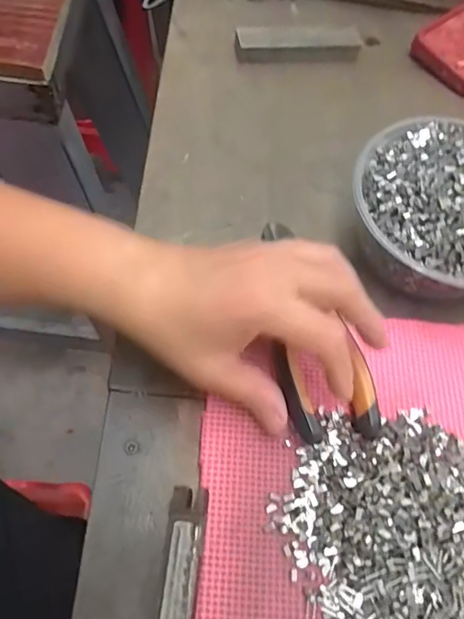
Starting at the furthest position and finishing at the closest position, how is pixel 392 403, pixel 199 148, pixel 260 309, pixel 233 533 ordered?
pixel 199 148 > pixel 392 403 > pixel 233 533 > pixel 260 309

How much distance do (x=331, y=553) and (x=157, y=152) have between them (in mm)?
305

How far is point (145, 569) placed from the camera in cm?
25.0

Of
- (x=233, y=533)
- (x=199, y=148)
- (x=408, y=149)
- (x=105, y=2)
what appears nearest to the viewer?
(x=233, y=533)

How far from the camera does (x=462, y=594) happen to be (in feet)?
0.77

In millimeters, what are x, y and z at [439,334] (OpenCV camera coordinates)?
(135, 18, 324)

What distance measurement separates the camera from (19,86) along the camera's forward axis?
477mm

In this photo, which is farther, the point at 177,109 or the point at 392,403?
the point at 177,109

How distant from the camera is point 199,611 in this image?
0.758 feet

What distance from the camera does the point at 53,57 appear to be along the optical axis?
0.49 m

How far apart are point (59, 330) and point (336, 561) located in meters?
0.73

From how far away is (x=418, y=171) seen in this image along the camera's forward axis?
315 mm

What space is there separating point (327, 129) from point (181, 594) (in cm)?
36.2

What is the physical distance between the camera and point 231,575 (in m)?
0.24

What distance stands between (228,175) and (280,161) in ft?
0.15

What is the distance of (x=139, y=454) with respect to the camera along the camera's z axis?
0.909ft

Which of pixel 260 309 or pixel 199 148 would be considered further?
pixel 199 148

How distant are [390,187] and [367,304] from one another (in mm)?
101

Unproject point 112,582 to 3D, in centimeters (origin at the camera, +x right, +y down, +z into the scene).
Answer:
(-6.5, 14.8, 24.6)

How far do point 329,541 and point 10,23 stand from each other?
1.781 ft

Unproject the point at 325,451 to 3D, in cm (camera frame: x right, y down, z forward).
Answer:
(5.3, 8.2, 27.2)

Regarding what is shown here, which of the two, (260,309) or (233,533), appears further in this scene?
(233,533)

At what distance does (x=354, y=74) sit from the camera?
0.45 metres
